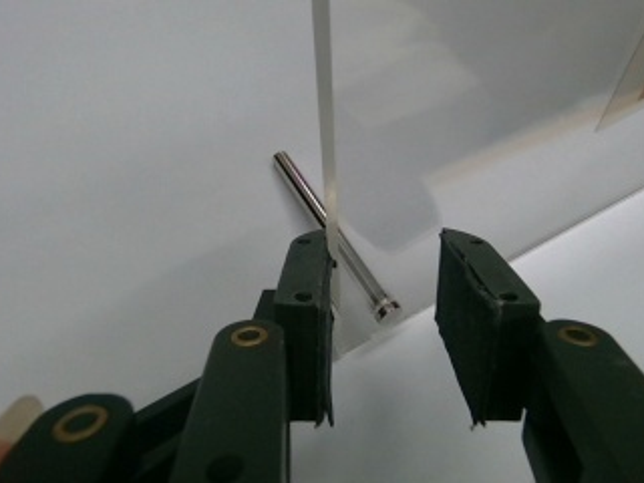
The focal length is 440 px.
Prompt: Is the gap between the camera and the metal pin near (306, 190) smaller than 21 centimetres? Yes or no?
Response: yes

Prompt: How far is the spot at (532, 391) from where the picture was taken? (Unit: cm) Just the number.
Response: 7.3

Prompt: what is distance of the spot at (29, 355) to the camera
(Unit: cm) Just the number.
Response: 12.0

